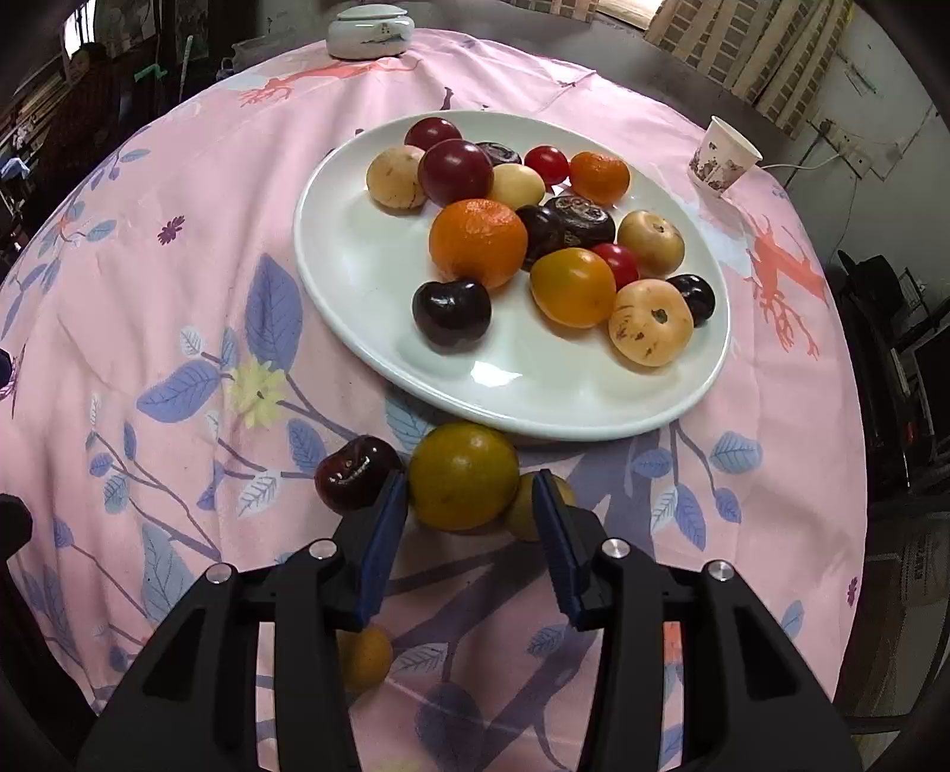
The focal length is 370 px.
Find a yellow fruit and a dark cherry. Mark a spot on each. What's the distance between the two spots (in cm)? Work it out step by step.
Yellow fruit: pixel (463, 470), depth: about 11.3 cm
Dark cherry: pixel (348, 478), depth: about 11.8 cm
Offset in the image plane: about 4.0 cm
Depth offset = 11.8 - 11.3 = 0.5 cm
Straight-line distance = sqrt(offset in the image plane^2 + depth offset^2) = sqrt(4.0^2 + 0.5^2) = 4.0 cm
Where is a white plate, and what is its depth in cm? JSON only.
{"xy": [532, 382], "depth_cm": 16.2}
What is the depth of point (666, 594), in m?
0.07
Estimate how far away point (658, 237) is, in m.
0.18
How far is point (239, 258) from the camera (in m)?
0.17
